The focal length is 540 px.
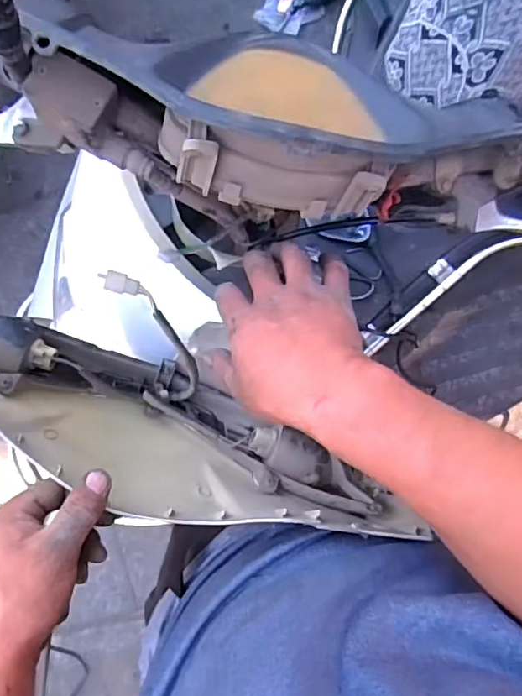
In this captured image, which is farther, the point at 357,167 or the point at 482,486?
the point at 357,167

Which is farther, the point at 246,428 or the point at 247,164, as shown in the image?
the point at 246,428

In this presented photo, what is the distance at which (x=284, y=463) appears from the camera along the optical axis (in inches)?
19.14

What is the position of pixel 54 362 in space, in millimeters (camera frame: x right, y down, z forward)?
(-191, 14, 479)

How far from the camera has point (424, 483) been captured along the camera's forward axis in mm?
327

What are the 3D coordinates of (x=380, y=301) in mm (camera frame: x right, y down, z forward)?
(238, -88, 1129)

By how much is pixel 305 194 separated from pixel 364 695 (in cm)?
31.3

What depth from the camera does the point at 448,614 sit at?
0.309m

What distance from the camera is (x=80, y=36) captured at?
1.177 ft

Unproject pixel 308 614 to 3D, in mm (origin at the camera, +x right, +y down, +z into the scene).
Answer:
(26, 148, 289)

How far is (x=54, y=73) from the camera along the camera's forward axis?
0.365m

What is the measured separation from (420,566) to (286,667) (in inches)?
6.08

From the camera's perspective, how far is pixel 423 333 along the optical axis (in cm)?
148.1

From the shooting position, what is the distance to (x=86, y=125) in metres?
0.365

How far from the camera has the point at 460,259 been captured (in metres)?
1.111

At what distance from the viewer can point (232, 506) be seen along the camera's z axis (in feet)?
1.394

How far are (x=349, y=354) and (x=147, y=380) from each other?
25.8 centimetres

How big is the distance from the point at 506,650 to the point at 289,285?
0.275m

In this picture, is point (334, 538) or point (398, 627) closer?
point (398, 627)

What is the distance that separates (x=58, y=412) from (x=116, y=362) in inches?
3.35

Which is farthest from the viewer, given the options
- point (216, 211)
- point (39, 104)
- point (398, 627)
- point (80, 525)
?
point (216, 211)

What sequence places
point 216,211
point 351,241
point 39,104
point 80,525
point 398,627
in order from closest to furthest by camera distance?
point 398,627 → point 80,525 → point 39,104 → point 216,211 → point 351,241

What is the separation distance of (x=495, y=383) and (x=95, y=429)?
4.023ft
